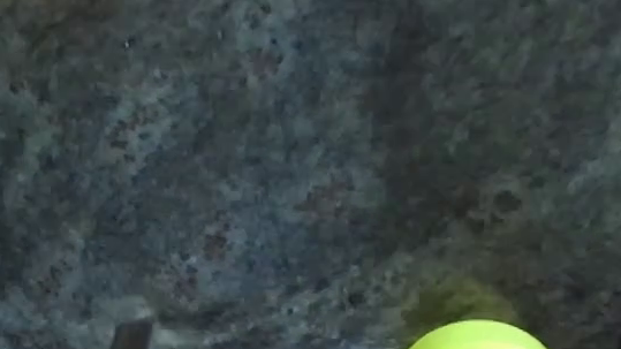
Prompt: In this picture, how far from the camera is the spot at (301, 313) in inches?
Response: About 14.8 inches

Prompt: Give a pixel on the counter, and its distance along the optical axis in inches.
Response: (169, 162), 14.1 inches

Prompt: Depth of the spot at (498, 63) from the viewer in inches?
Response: About 13.7 inches

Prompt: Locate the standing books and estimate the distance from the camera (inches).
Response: I don't see the standing books anywhere in the frame.

